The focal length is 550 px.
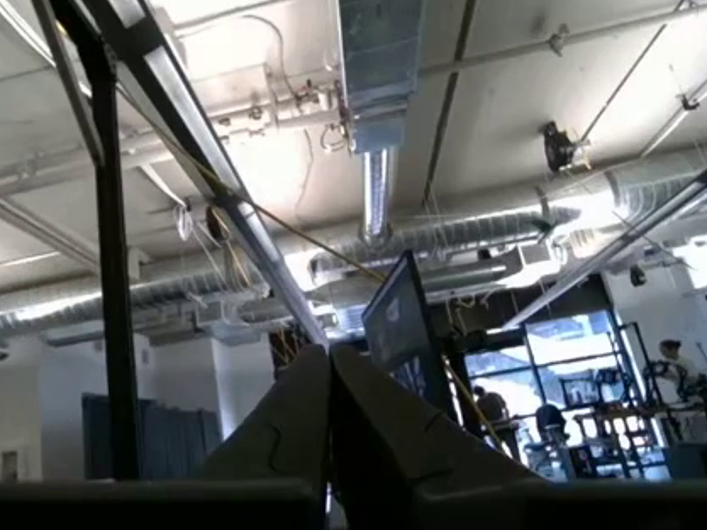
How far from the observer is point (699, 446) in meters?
4.046

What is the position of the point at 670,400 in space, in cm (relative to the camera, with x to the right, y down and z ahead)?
(247.5, 107.2, 464.7)

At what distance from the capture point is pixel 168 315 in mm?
4766

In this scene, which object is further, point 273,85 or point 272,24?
point 273,85

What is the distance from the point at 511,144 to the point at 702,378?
231.2 centimetres

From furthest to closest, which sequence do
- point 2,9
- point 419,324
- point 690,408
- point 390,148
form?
point 690,408 > point 390,148 > point 2,9 > point 419,324

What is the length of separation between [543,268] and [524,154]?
57.00 inches

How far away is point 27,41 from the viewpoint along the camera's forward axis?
2227 millimetres

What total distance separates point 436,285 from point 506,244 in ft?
2.300

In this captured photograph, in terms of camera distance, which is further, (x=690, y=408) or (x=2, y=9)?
(x=690, y=408)

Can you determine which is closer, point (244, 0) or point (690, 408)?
point (244, 0)

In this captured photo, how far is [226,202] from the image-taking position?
110.25 inches

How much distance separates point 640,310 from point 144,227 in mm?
4248

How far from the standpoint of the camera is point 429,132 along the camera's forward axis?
3556 millimetres

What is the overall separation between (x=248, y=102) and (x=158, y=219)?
1.362m

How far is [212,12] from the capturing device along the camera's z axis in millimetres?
2360

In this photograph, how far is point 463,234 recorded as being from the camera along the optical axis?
4368mm

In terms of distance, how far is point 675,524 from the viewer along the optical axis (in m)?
0.038

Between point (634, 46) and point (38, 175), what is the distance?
3.399 metres

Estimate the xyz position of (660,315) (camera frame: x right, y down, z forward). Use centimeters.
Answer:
(260.4, 43.9, 505.6)

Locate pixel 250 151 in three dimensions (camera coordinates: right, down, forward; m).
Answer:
(-0.653, -0.712, 3.389)

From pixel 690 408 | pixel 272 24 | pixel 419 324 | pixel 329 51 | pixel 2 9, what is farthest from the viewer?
pixel 690 408

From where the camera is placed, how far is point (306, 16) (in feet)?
8.276
